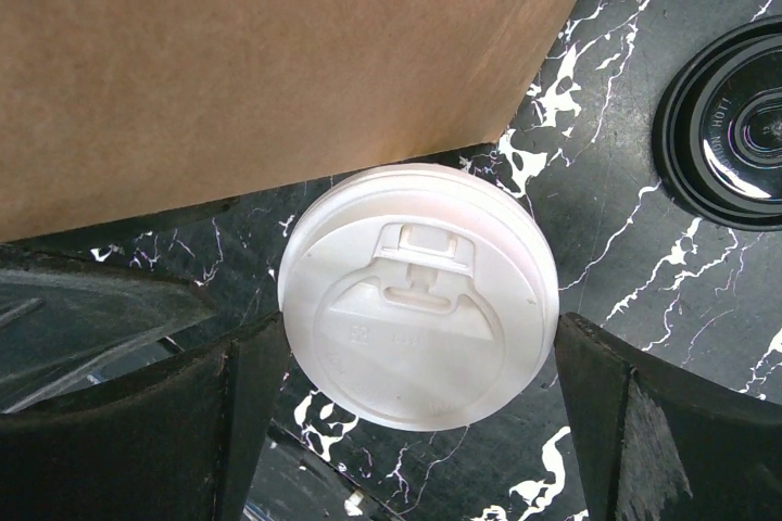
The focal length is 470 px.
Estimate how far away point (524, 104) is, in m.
0.241
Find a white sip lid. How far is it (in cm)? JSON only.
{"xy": [418, 279], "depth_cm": 13.7}
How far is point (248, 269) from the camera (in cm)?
31.0
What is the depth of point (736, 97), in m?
0.191
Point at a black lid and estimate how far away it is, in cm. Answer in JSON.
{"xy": [777, 119], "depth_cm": 19.1}
